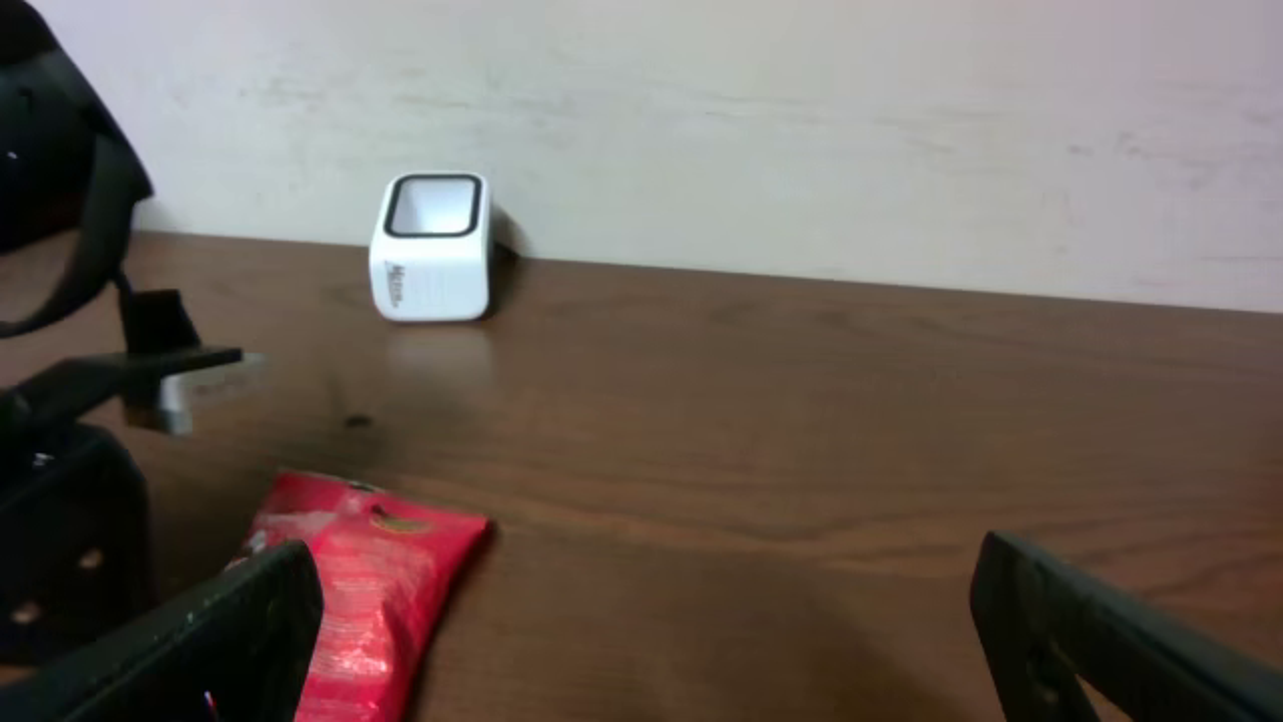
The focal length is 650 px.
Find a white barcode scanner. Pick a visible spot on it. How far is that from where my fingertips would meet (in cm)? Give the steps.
Where the fingertips would meet: at (634, 597), depth ≈ 9.5 cm
White barcode scanner: at (430, 247), depth ≈ 47.8 cm
Forward = object depth − fingertip depth = 47.8 − 9.5 = 38.3 cm
Right of the fingertips ≈ -15.1 cm
Down from the fingertips ≈ -11.6 cm
Distance = √(forward² + right² + down²) = √(38.3² + (-15.1)² + (-11.6)²) = 42.8 cm
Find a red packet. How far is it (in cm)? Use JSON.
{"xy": [389, 544], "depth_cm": 27.1}
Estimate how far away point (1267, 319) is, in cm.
54.1
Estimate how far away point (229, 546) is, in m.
0.310
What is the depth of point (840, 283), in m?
0.587
